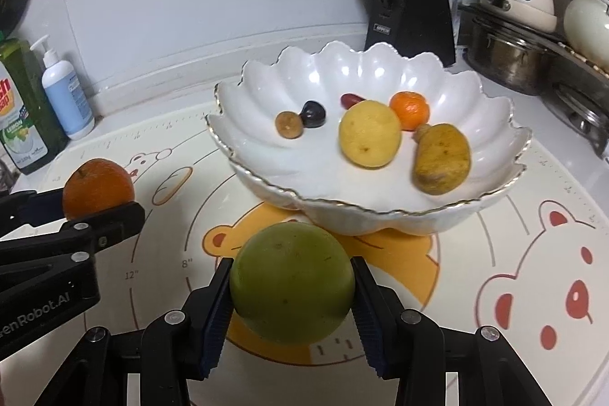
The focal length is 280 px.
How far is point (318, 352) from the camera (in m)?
0.144
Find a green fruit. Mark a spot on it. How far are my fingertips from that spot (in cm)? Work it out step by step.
Where the fingertips would meet: pixel (293, 267), depth: about 12.9 cm
Green fruit: pixel (291, 276), depth: about 8.6 cm
Forward = object depth - fingertip depth = 8.6 - 12.9 = -4.3 cm
Right of the fingertips: about -0.1 cm
Down from the fingertips: about -0.9 cm
Distance = sqrt(forward^2 + right^2 + down^2) = sqrt((-4.3)^2 + (-0.1)^2 + (-0.9)^2) = 4.4 cm
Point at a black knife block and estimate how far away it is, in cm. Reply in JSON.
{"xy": [417, 22], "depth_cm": 35.6}
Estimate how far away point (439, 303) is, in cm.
15.6
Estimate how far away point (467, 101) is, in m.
0.253
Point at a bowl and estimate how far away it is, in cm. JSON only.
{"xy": [306, 173], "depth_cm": 24.1}
